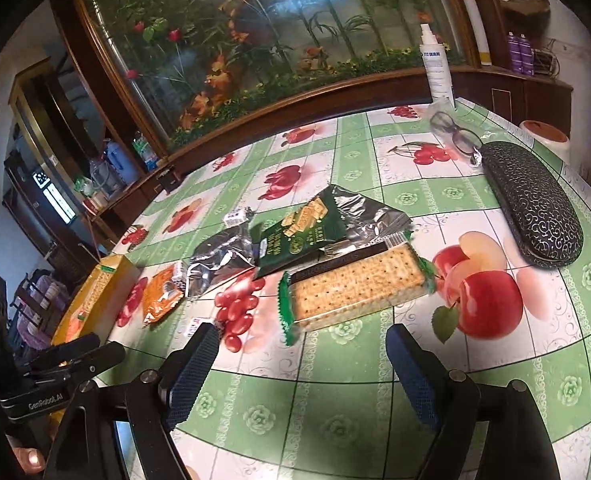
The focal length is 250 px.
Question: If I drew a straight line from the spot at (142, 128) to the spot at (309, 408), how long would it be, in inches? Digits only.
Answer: 63.9

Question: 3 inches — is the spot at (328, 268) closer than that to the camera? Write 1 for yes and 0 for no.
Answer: 0

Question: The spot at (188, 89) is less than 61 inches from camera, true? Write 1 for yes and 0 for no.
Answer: 1

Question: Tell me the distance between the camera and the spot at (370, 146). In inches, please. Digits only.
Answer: 12.8

